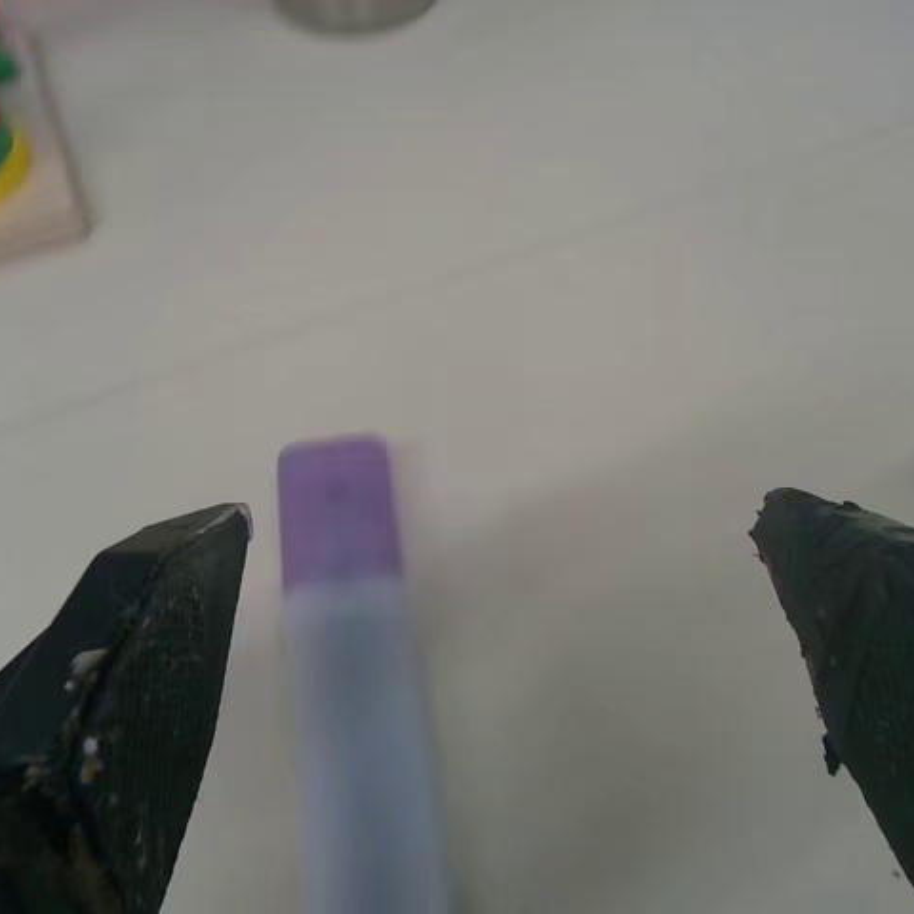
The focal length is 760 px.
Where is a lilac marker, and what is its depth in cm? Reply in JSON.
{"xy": [374, 836], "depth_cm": 14.0}
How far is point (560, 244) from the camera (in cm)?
22.9
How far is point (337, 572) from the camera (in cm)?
15.8
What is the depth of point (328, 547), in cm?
16.1
